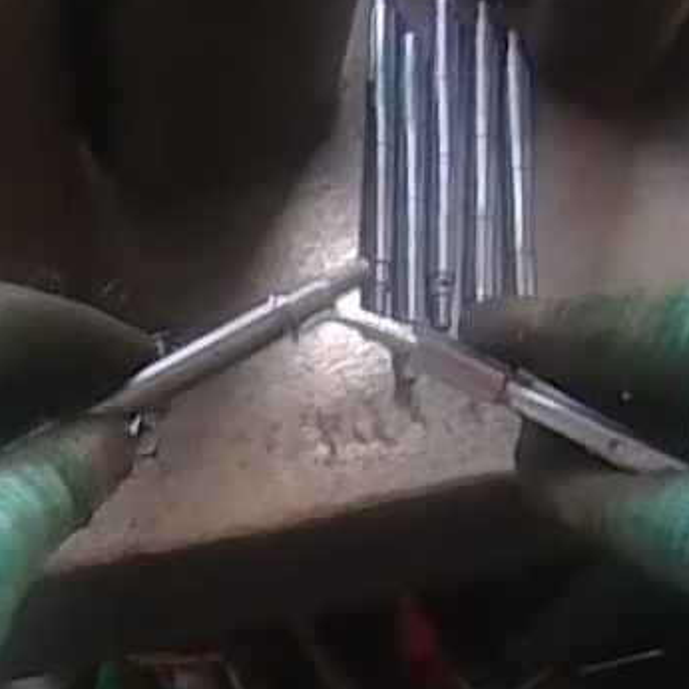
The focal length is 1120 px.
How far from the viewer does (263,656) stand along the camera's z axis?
2.515ft

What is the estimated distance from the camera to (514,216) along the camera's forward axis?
464 millimetres

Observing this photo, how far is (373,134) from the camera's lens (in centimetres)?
47.7

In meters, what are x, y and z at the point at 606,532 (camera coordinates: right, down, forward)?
(0.067, 0.049, 0.296)

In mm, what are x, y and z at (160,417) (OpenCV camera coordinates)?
(-67, 26, 400)

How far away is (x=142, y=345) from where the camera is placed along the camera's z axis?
0.309 m

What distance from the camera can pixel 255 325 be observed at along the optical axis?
303mm

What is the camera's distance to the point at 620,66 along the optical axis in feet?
1.615

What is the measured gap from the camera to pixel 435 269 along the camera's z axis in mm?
445

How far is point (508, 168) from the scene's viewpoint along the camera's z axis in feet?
1.565

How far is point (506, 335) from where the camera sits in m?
0.313

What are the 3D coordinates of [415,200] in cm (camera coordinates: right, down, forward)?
(2.6, -5.6, 46.2)
